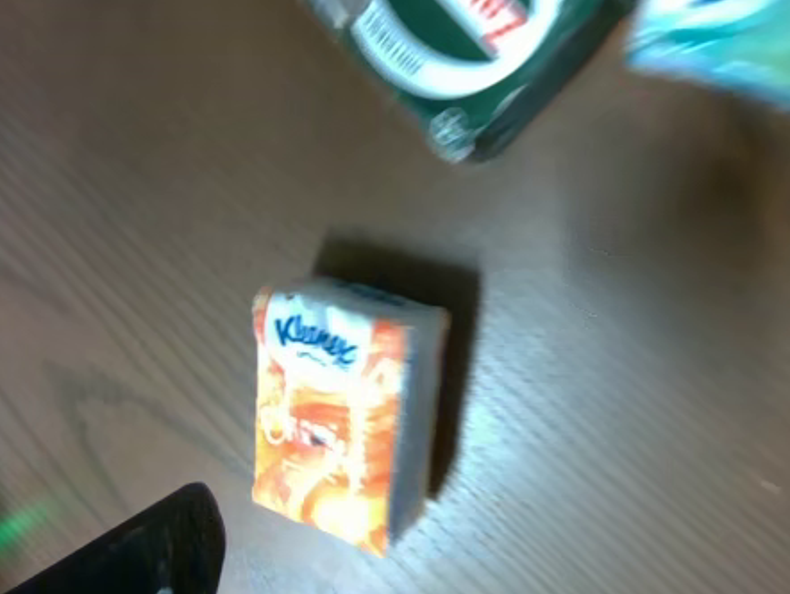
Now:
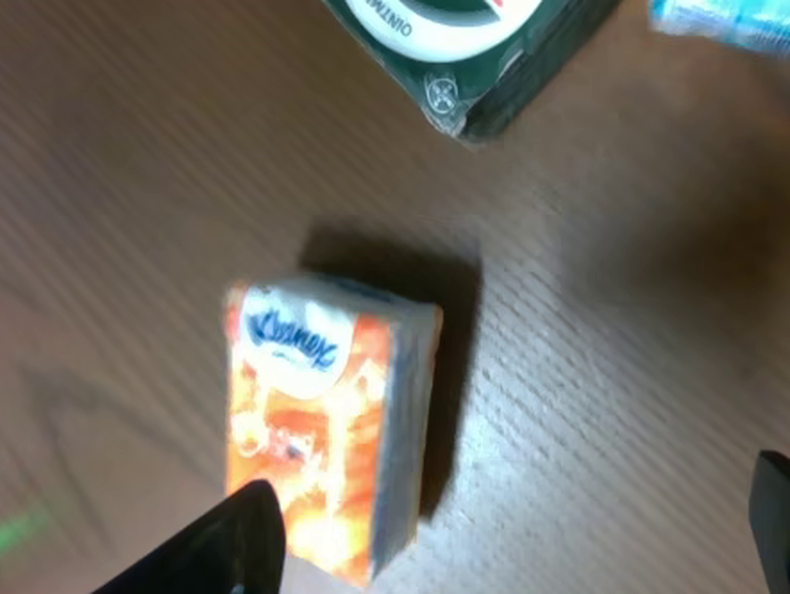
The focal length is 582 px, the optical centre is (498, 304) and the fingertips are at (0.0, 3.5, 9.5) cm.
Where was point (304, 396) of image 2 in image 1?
[327, 390]
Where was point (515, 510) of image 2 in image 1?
[513, 486]
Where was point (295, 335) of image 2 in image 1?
[318, 336]
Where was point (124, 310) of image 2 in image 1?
[148, 313]
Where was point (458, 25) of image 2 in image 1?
[460, 66]
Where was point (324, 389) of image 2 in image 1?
[345, 384]
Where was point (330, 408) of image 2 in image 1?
[351, 401]
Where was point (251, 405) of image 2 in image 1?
[276, 398]
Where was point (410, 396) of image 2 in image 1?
[421, 389]
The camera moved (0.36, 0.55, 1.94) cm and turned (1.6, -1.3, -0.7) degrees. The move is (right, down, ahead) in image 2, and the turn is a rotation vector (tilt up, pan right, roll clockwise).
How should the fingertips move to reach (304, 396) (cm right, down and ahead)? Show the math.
Match in image 1: (327, 390)
Lens distortion: small
Without the rotation = (327, 390) rotated by (-1.6, 1.3, 0.7) degrees = (339, 404)
Shift in x = 339 − 304 = 35 px
Pixels from centre = 339 − 498 = -159 px
Depth = (focal length × move right − pixels from centre × move ahead) / shift = (582 × 0.36 − (-159) × 1.94) / 35 = (209.52 − (-308.46)) / 35 = 517.98 / 35 = 14.8 cm
Right of the camera = (x − centre x) × depth / focal length = (304 − 498) × 14.8 / 582 = -4.9 cm
Down from the camera = (y − centre y) × depth / focal length = (396 − 304) × 14.8 / 582 = 2.3 cm
From the fingertips = (right, down, depth) − fingertips = (-4.9, 2.3, 14.8) − (0.0, 3.5, 9.5) = (-4.9, -1.2, 5.3) cm
Between the fingers? no
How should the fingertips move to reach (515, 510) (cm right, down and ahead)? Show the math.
Match in image 1: (513, 486)
Lens distortion: small
Without the rotation = (513, 486) rotated by (-1.6, 1.3, 0.7) degrees = (524, 504)
Shift in x = 524 − 515 = 9 px, too small to triangulate
Depth ≈ 16.5 cm
Right of the camera = (x − centre x) × depth / focal length = (515 − 498) × 16.5 / 582 = 0.5 cm
Down from the camera = (y − centre y) × depth / focal length = (510 − 304) × 16.5 / 582 = 5.8 cm
From the fingertips = (right, down, depth) − fingertips = (0.5, 5.8, 16.5) − (0.0, 3.5, 9.5) = (0.5, 2.3, 7.0) cm
Between the fingers? no
